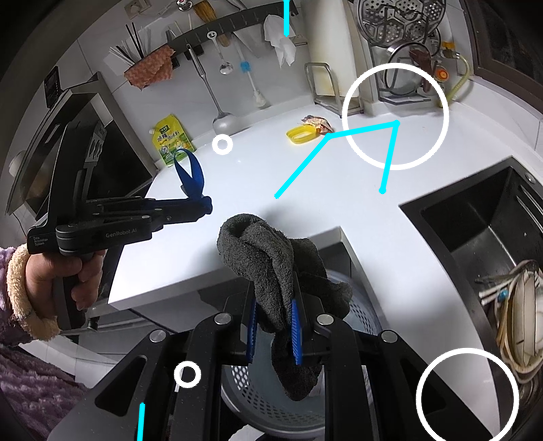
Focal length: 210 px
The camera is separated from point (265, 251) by 4.4 inches.
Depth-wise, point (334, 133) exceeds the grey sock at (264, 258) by 13.7 inches.
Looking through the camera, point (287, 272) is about 4.1 inches away.
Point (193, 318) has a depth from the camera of 18.3 inches.
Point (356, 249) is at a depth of 9.8 inches.
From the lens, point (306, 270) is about 5.2 inches away.
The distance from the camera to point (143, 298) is 13.1 inches.
